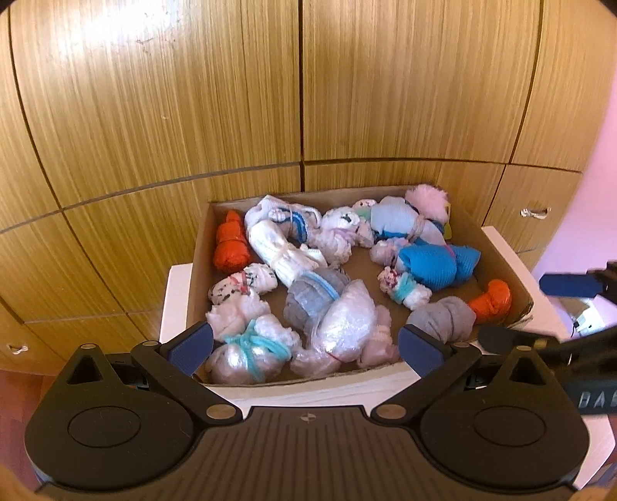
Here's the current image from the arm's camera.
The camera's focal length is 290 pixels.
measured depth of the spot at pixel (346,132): 0.296 m
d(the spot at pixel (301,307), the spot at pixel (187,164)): 0.196 m
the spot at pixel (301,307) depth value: 0.225 m
